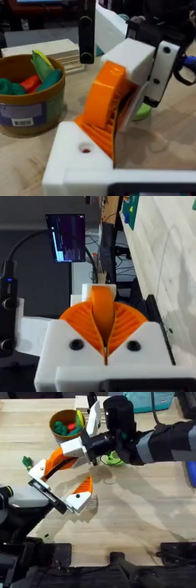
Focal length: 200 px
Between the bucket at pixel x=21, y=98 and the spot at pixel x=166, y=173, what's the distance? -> 25.6 centimeters
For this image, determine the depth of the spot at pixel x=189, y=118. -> 42.5 centimeters
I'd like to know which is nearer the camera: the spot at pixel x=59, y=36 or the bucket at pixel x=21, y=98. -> The bucket at pixel x=21, y=98
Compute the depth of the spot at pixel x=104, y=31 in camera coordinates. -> 28.2 centimeters
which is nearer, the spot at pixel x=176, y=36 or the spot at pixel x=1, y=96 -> The spot at pixel x=176, y=36
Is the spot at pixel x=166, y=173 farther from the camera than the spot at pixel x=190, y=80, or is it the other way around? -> The spot at pixel x=190, y=80
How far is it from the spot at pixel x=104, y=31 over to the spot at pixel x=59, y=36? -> 125.6 centimeters
